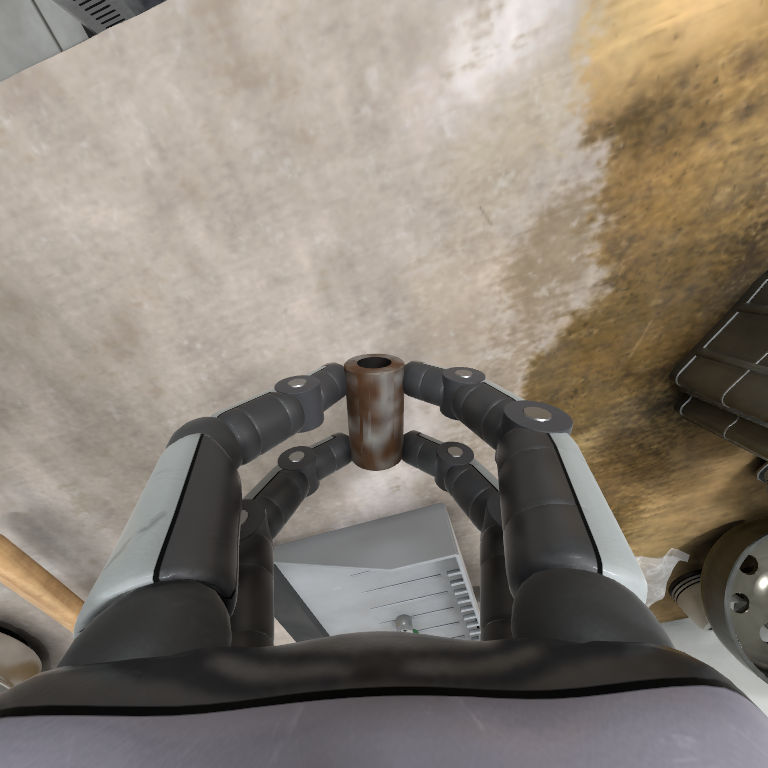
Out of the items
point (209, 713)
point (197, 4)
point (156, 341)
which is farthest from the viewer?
point (156, 341)

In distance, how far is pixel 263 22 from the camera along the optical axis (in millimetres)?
126

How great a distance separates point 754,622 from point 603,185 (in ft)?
1.346

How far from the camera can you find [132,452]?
21.8cm

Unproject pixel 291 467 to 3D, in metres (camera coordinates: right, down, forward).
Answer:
(-0.038, 0.034, 0.116)

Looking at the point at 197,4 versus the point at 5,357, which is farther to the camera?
the point at 5,357

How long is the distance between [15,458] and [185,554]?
1.011 ft

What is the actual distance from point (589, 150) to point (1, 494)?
0.478 m

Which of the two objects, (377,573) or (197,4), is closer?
(197,4)

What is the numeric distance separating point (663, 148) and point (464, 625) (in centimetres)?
44.0

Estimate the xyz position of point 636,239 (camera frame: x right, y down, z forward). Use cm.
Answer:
(14.8, -8.5, 16.6)

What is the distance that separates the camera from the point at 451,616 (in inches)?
12.43

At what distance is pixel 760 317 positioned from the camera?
0.169m

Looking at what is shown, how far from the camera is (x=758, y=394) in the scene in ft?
0.516

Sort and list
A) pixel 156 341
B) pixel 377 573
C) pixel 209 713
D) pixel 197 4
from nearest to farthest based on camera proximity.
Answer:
pixel 209 713, pixel 197 4, pixel 156 341, pixel 377 573

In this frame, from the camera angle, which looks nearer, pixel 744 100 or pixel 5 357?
pixel 744 100

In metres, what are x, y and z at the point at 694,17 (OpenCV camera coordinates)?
(0.141, -0.167, 0.129)

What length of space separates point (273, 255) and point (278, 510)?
13.8cm

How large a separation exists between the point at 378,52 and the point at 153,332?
0.195 meters

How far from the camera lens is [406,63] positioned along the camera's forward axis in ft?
0.436

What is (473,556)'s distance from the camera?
0.918 ft

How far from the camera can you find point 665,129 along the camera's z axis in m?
0.146

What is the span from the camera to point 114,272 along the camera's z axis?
16.6 cm
